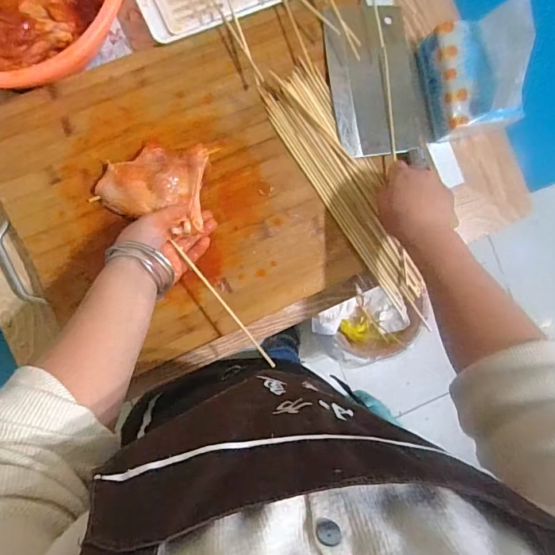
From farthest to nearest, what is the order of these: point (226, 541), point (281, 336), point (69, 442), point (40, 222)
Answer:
1. point (281, 336)
2. point (40, 222)
3. point (69, 442)
4. point (226, 541)

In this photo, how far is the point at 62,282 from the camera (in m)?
0.506

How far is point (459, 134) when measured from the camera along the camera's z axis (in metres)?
0.607

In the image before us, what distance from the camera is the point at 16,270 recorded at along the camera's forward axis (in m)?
0.514

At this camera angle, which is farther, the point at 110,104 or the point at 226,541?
the point at 110,104

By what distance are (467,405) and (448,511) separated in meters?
0.181

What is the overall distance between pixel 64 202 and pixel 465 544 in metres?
0.492

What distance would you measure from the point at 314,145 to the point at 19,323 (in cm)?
41.2

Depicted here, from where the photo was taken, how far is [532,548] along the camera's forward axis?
20.5 cm

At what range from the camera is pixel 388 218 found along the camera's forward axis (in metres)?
0.471

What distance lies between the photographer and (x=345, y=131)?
551 mm

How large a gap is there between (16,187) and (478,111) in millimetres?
549

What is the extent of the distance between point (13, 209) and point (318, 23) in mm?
420

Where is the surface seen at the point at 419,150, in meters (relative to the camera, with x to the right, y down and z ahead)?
(0.175, -0.156, 0.552)

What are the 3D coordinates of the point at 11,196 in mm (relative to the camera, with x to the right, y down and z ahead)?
(-297, -90, 489)

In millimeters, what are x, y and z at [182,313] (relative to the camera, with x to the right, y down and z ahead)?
(-112, 42, 519)

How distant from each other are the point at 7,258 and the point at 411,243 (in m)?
0.455

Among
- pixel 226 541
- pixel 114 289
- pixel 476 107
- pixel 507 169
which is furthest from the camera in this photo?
pixel 507 169

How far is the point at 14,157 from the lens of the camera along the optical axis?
48.9cm

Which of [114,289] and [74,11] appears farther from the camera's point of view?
[74,11]

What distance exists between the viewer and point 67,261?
19.85 inches

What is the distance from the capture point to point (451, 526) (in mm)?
204

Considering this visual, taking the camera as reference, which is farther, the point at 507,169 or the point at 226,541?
the point at 507,169
